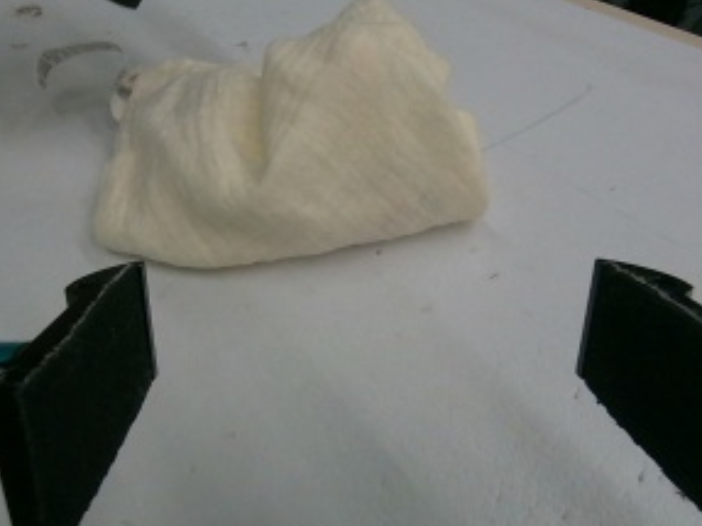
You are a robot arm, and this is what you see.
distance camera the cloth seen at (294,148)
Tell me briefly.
The cloth seen at (294,148) sits 179 mm from the camera.
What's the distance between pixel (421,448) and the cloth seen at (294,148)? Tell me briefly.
The estimated distance from the cloth seen at (294,148) to pixel (421,448) is 103 mm.
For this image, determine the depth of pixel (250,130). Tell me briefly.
Pixel (250,130) is at a depth of 187 mm.
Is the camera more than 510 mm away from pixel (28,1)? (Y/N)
N
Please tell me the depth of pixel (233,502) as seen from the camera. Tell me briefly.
Looking through the camera, pixel (233,502) is about 137 mm away.
